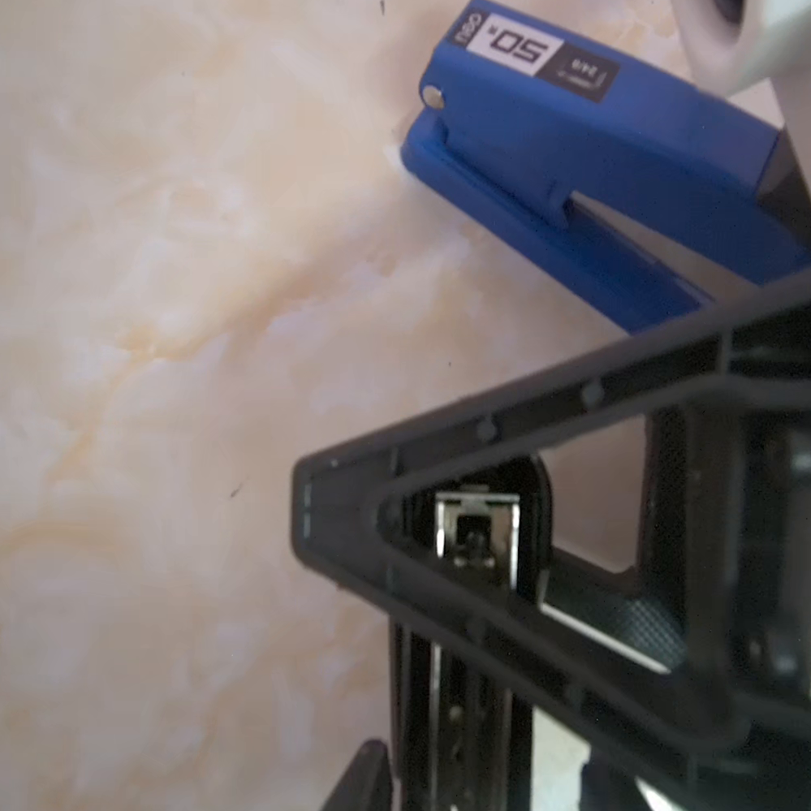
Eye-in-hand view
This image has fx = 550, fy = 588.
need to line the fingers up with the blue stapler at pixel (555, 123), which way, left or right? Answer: right
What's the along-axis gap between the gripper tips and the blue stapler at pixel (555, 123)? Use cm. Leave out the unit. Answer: 8.6
